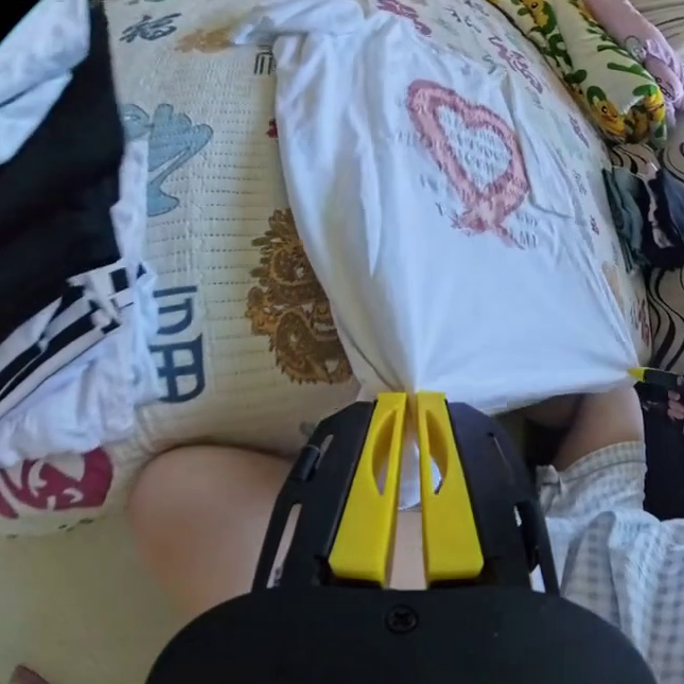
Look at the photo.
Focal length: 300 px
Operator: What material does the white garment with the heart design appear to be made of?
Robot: Soft fabric, possibly cotton
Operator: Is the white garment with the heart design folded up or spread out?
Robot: The garment is spread out.
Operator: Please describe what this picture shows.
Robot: A gripper with yellow jaws holds the edge of a white shirt laid out on a patterned bed cover, with other clothes nearby and a person's bare legs partly visible.
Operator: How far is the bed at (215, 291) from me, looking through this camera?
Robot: Its depth is about 29 cm.
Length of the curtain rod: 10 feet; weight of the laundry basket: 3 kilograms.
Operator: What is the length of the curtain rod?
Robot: 10 feet
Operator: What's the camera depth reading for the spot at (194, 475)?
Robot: It's roughly 26 cm from the lens.
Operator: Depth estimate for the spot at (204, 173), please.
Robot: About 30 cm.
